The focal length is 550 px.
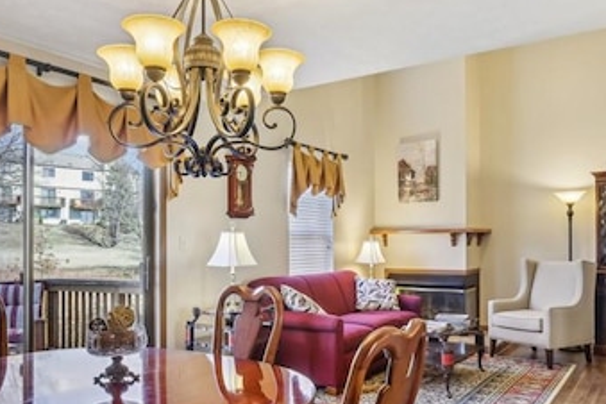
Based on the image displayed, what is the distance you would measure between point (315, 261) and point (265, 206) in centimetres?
107

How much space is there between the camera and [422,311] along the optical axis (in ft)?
20.9

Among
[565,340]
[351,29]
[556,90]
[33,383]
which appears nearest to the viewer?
[33,383]

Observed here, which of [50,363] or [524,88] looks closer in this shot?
[50,363]

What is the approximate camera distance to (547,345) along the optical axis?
499 centimetres

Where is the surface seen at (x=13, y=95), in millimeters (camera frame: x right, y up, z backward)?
(-1565, 565, -3087)

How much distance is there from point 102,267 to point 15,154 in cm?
98

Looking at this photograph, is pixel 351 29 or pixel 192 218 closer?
pixel 351 29

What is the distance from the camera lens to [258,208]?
5235mm

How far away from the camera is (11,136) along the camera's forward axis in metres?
3.35

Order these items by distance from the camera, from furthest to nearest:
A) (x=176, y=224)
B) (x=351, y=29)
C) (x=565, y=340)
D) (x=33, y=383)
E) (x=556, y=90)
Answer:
(x=556, y=90), (x=565, y=340), (x=176, y=224), (x=351, y=29), (x=33, y=383)

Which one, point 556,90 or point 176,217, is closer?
point 176,217

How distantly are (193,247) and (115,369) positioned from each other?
260 cm

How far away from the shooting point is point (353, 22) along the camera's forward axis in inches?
115

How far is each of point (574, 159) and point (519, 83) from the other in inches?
46.3

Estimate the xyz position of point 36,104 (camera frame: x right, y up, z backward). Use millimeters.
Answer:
(-1508, 541, -3226)

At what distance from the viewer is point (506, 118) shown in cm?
680

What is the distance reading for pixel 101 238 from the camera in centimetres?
388

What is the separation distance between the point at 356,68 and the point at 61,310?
8.53 ft

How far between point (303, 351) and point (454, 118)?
3.76 metres

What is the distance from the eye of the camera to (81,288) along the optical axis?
3865mm

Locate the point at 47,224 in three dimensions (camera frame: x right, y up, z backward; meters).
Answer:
(-1.61, -0.15, -3.51)

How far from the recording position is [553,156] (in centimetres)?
644
